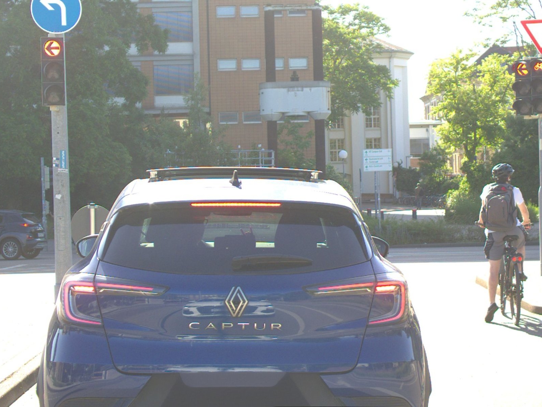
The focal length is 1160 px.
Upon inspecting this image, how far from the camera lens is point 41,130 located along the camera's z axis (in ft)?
168

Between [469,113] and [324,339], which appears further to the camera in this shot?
[469,113]

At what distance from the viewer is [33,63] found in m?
56.5

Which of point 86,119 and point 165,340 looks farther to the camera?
point 86,119

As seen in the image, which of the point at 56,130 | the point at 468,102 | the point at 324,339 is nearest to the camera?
the point at 324,339

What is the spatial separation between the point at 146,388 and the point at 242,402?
405 mm

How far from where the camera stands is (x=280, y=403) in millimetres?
4952

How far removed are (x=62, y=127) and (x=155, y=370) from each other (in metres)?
51.5

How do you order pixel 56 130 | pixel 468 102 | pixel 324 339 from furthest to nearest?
pixel 468 102 → pixel 56 130 → pixel 324 339

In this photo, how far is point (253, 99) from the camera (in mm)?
79507

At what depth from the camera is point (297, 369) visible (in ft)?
16.1

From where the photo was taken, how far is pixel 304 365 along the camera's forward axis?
487cm

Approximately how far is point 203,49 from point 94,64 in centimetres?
2621

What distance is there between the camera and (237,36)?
261 feet

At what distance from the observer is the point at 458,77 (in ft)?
256

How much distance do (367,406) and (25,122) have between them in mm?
48258

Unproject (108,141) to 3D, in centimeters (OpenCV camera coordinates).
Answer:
(-751, -285, 5380)

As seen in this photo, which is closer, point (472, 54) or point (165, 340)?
point (165, 340)

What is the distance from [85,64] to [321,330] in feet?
165

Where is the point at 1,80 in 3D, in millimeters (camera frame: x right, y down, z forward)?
(-11763, -5314, 50703)

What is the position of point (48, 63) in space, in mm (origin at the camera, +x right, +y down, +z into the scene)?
(-9909, -6203, 51825)

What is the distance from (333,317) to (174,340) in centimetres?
68

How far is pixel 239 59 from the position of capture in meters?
80.0
